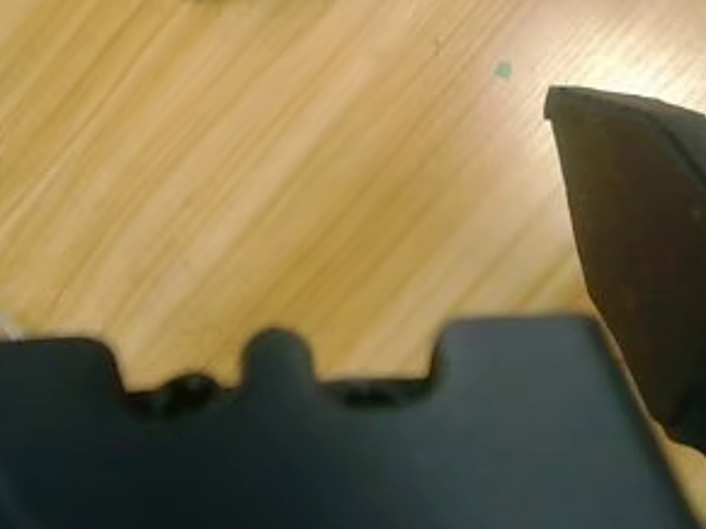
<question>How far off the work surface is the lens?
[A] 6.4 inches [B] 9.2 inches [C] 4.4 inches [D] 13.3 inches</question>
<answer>[D] 13.3 inches</answer>
